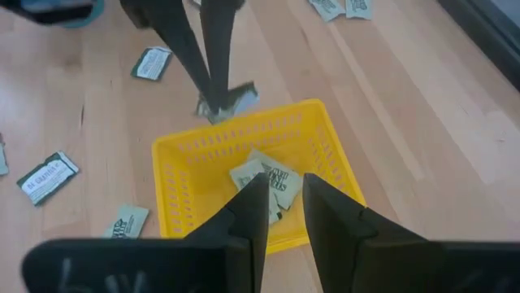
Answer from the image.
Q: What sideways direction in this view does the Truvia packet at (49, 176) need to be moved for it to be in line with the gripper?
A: right
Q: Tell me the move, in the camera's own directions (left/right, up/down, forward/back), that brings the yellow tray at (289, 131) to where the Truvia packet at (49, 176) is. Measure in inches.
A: 9.9 inches to the left / 1.8 inches down / 0.7 inches forward
